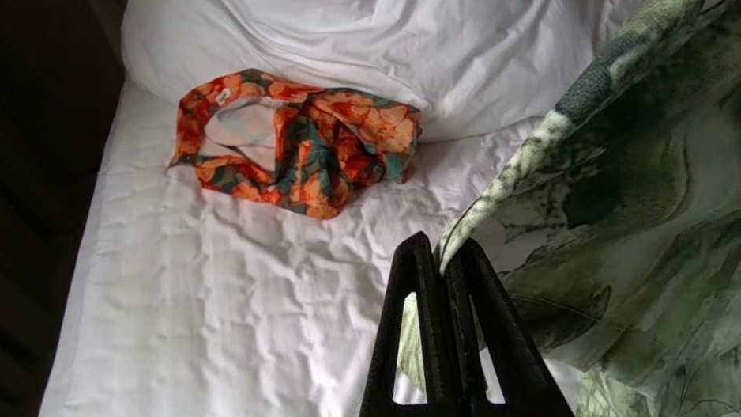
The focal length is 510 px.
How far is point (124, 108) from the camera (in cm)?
108.1
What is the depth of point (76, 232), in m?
1.682
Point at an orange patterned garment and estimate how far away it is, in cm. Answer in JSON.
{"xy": [286, 143], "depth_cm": 78.8}
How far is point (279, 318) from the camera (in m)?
0.689
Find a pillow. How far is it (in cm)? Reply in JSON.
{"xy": [469, 48], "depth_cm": 81.6}
